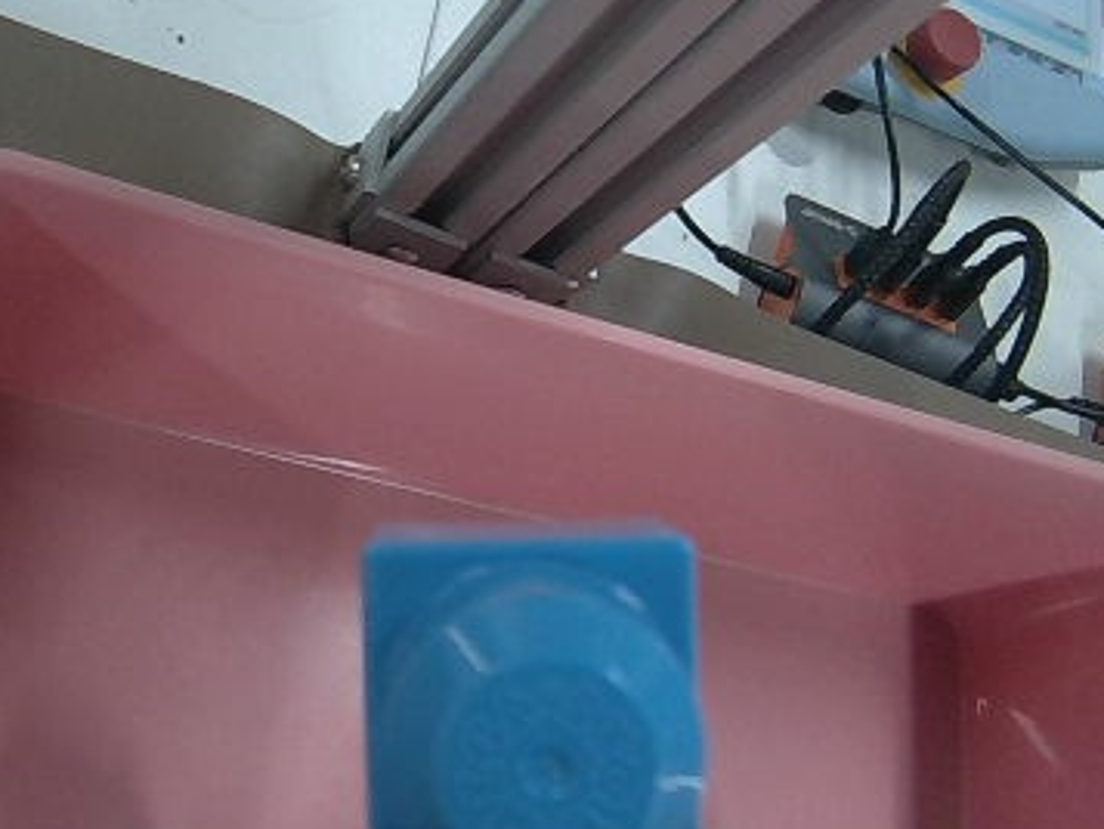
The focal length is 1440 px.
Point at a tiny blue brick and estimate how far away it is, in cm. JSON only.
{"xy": [536, 731], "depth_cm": 13.2}
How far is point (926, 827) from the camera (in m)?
0.408
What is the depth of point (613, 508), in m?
0.379
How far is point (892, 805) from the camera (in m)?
0.405
